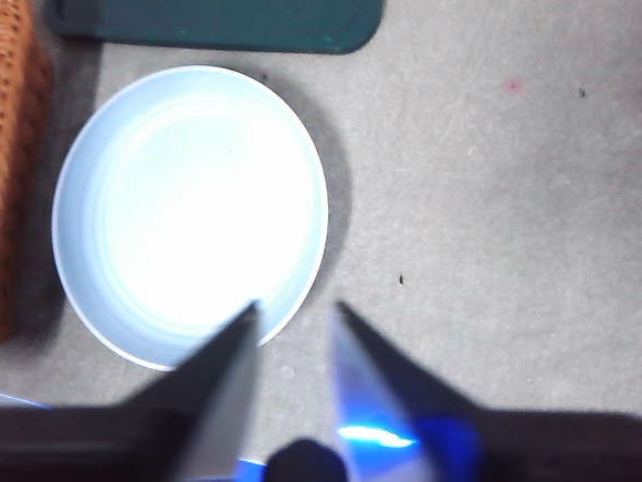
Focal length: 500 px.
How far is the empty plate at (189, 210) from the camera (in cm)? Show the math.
Physical size: about 18.4 cm
Edges: (53, 249), (324, 178)
Apparent size = sqrt((324 - 53)^2 + (249 - 178)^2) = 280 px
Distance from the camera = focal length * physical size / apparent size = 500 * 18.4 / 280 = 32.9 cm
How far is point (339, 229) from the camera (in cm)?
31.9
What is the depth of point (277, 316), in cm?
31.3
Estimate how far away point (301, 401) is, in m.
0.32
